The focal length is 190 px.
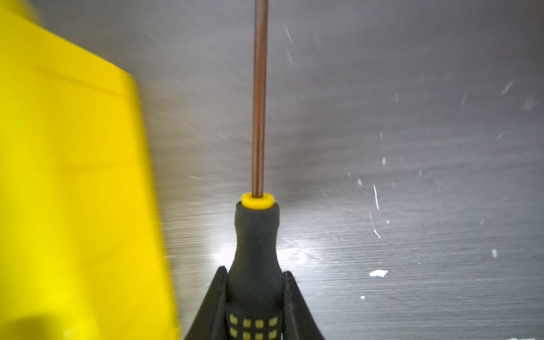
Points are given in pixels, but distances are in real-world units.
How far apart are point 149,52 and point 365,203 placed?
0.184 metres

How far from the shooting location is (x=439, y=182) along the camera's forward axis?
135 mm

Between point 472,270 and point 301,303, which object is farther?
point 472,270

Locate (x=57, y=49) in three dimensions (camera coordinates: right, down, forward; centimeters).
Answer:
(-10.2, -5.4, 8.6)

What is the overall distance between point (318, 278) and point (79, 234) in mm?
152

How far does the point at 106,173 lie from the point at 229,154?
0.073 meters

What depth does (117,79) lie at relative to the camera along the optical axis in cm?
12.0

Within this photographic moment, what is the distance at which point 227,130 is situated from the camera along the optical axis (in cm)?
13.7

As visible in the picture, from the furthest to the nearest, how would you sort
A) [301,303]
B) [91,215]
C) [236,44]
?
[236,44] > [91,215] > [301,303]

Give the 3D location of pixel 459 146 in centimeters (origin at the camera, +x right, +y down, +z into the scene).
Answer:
(12.2, -1.5, 13.1)

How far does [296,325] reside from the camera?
0.064 meters

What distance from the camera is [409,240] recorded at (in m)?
0.142

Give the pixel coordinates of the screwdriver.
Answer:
[255,235]

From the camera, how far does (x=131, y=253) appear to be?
4.74 inches

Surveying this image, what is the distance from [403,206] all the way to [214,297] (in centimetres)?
13.4

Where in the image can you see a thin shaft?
(260, 102)

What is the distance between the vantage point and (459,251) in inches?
5.55

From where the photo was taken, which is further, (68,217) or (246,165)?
(246,165)

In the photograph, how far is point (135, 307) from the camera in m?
0.120
